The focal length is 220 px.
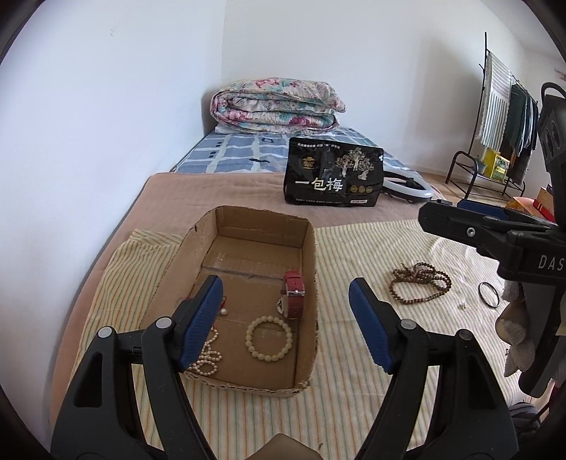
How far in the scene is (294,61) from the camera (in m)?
1.27

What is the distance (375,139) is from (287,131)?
0.96m

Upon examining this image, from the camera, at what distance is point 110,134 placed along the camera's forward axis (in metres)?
0.33

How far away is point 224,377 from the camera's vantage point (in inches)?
7.44

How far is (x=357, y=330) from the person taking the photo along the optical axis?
0.828 ft

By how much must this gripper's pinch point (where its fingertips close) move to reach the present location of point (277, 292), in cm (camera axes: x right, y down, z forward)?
(-0.9, 6.2, 16.3)

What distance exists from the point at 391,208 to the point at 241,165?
0.48m

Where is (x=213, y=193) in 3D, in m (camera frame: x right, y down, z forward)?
(-0.175, -0.074, 0.520)

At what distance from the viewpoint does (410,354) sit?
0.06 meters

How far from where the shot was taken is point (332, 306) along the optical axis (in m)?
0.28

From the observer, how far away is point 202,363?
0.20 meters

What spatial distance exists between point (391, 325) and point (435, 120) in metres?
2.29

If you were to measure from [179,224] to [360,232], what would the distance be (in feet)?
1.20

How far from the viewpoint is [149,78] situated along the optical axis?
0.43 metres

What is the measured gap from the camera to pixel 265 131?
3.675 ft

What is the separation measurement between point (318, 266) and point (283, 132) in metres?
0.98

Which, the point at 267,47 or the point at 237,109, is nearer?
the point at 237,109

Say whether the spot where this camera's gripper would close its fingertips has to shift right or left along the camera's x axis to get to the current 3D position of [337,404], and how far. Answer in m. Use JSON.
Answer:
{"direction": "right", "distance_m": 0.059}

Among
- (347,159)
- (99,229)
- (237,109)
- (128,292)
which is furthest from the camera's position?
(237,109)

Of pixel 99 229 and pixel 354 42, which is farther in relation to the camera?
pixel 354 42

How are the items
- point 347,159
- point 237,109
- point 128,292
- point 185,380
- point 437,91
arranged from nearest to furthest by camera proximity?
point 185,380 → point 128,292 → point 347,159 → point 237,109 → point 437,91

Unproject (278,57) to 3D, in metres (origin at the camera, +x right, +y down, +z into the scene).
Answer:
(-0.036, -1.201, 1.252)

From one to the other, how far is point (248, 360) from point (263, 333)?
0.04 metres

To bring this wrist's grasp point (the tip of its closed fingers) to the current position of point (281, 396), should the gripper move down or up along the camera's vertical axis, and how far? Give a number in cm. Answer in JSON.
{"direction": "down", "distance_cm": 12.2}

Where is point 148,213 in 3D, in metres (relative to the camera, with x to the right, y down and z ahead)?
(-0.306, -0.023, 0.426)

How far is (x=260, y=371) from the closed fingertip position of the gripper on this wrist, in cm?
14.9

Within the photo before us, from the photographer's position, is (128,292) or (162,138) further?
(162,138)
